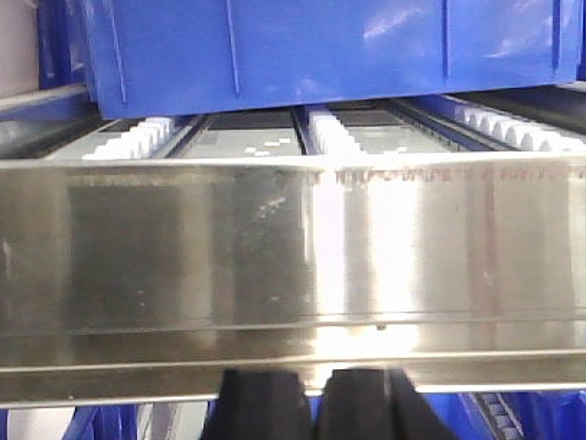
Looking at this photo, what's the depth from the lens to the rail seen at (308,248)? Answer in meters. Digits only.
0.269
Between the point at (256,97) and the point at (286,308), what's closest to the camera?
point at (286,308)
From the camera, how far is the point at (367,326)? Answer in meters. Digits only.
0.282
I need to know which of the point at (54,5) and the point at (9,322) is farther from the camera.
point at (54,5)
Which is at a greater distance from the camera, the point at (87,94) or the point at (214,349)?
point at (87,94)
